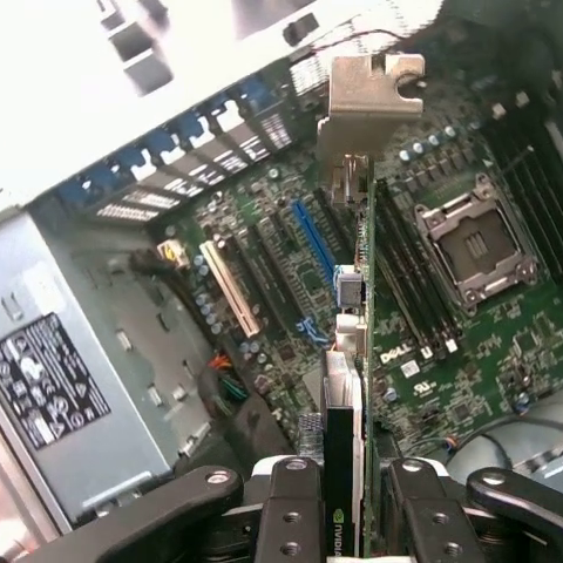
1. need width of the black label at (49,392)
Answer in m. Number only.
0.050
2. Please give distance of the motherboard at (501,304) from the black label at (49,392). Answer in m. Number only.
0.329
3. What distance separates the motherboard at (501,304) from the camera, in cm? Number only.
38.3
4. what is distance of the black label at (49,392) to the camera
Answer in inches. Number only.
10.0
